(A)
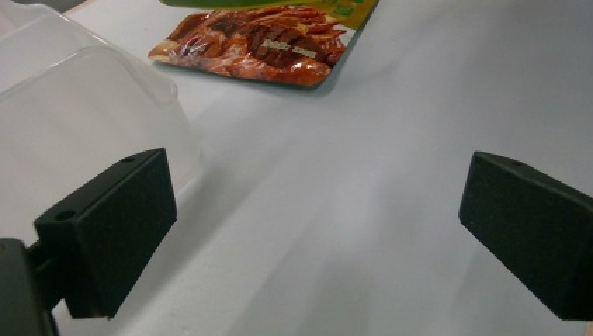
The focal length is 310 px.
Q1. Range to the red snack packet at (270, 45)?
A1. 9.1 in

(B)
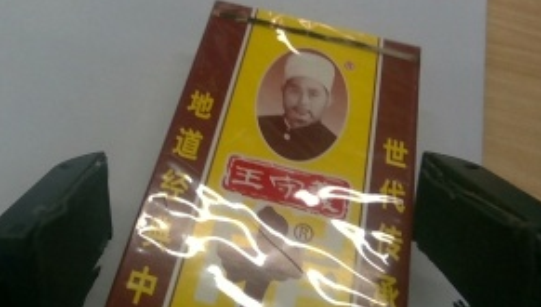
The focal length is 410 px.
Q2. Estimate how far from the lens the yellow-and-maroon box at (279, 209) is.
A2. 3.5 in

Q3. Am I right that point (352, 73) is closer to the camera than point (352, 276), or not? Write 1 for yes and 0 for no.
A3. 0

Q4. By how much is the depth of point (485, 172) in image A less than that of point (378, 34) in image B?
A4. 2.6 in

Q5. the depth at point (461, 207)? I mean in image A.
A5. 3.7 in

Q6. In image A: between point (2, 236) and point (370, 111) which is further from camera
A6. point (370, 111)

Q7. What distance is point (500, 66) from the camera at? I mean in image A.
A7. 7.8 in

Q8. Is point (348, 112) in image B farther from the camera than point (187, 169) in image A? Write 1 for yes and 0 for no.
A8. 0

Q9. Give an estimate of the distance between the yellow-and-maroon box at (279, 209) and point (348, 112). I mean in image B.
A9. 1.3 in

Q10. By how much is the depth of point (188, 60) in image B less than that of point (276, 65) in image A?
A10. 3.6 in

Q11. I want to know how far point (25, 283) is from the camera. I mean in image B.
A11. 2.3 in

